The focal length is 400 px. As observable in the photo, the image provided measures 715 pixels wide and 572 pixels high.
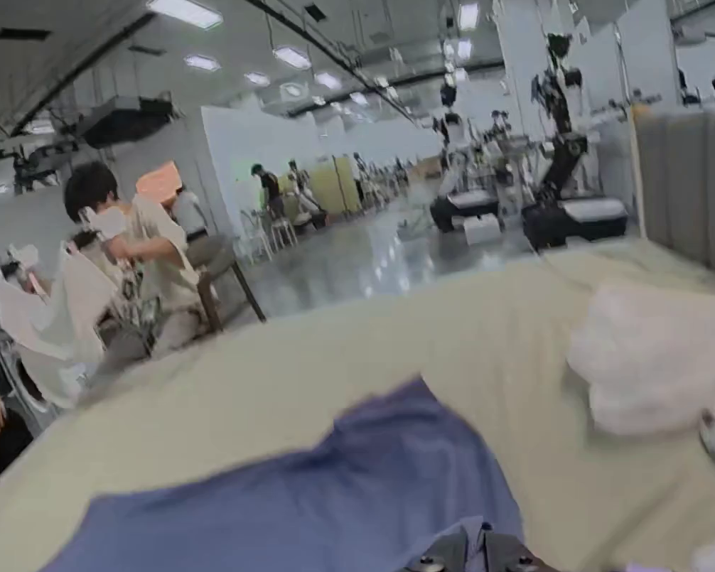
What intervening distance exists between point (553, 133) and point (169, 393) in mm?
2664

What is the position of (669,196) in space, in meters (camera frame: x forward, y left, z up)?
(0.739, -0.698, 0.248)

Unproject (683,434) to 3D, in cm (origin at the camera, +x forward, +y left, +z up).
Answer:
(30.0, -33.3, -14.7)

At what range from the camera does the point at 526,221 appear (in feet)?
8.315

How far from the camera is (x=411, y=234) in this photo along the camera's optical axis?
15.126ft

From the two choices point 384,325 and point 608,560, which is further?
point 384,325

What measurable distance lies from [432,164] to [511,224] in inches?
154.75

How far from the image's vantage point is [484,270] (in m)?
1.027

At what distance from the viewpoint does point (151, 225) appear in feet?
5.074

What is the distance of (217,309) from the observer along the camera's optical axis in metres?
1.642

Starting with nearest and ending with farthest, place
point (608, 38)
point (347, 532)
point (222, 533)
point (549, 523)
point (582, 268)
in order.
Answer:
1. point (549, 523)
2. point (347, 532)
3. point (222, 533)
4. point (582, 268)
5. point (608, 38)

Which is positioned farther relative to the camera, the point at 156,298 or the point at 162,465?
the point at 156,298

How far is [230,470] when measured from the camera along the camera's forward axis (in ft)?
1.753

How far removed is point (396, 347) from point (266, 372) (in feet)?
0.949

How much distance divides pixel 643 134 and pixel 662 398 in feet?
2.627

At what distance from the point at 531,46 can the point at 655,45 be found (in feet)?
11.729

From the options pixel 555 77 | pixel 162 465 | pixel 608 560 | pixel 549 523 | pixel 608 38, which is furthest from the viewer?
pixel 608 38

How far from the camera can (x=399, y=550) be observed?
0.318 metres

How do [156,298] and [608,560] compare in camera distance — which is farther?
[156,298]

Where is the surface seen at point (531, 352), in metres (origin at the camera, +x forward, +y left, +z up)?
(0.564, -0.262, -0.097)

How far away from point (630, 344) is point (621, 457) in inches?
5.79

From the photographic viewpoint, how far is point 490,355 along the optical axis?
59.7 centimetres

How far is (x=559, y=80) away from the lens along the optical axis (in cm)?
211.2
